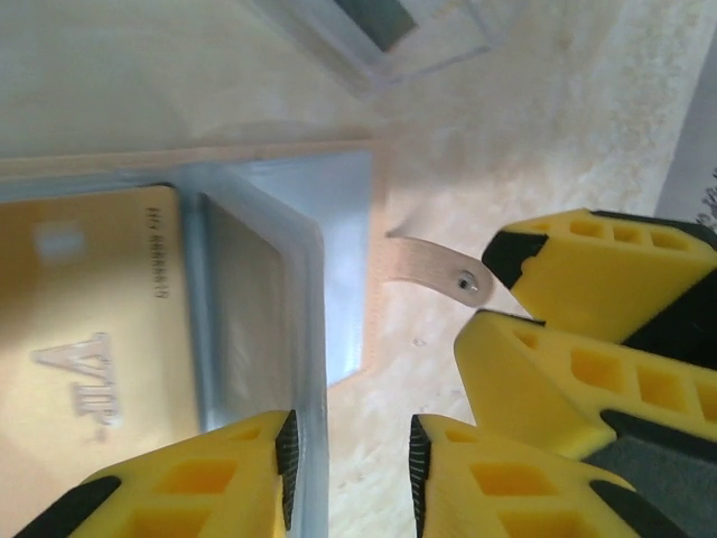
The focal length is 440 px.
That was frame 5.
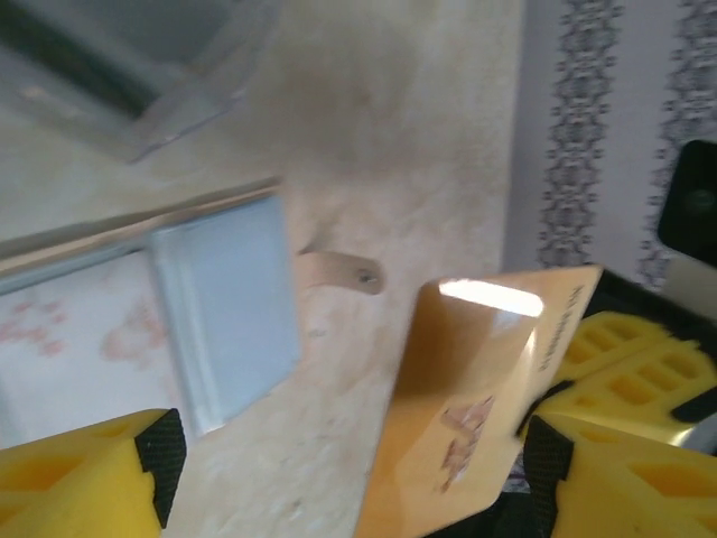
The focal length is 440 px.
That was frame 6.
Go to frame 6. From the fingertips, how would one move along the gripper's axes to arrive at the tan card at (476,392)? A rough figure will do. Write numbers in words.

right by one inch, up by zero inches, forward by zero inches

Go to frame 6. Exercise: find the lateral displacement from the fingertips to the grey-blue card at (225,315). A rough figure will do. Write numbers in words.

left by two inches

